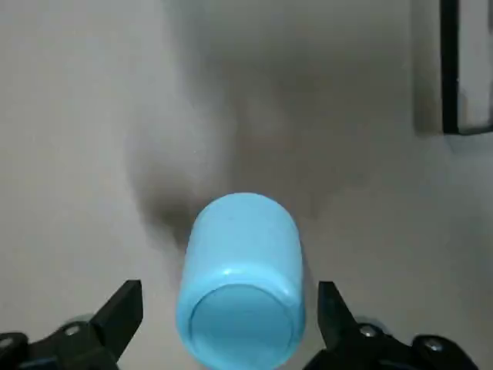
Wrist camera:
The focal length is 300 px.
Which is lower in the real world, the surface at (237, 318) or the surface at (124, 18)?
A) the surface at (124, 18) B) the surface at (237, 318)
A

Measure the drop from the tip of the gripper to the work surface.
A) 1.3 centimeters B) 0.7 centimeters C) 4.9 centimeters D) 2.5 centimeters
C

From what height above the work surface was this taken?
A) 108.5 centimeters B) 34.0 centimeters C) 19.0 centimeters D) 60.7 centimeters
C

